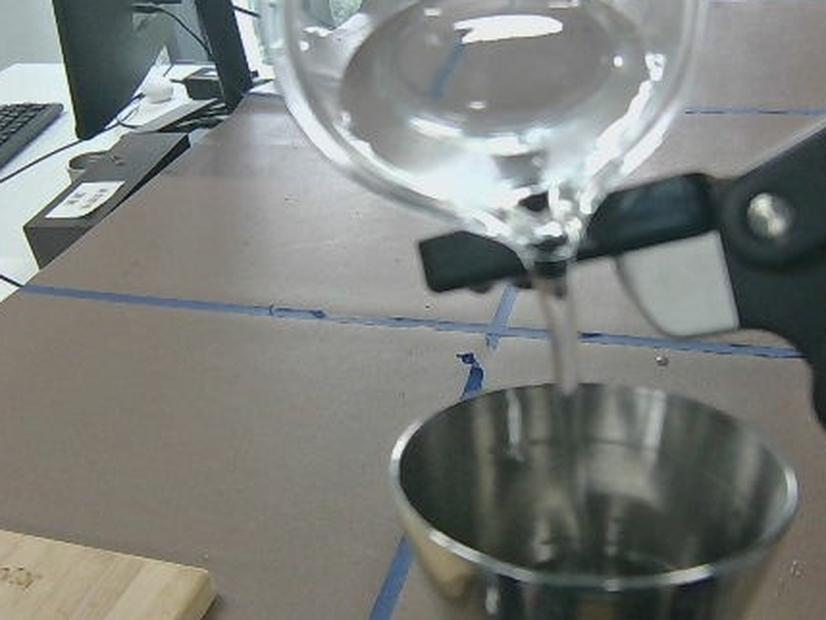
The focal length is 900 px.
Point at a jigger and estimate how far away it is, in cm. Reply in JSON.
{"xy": [592, 530], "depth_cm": 19.3}
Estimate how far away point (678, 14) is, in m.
0.113
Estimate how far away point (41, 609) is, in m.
0.431
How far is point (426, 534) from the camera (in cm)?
15.4
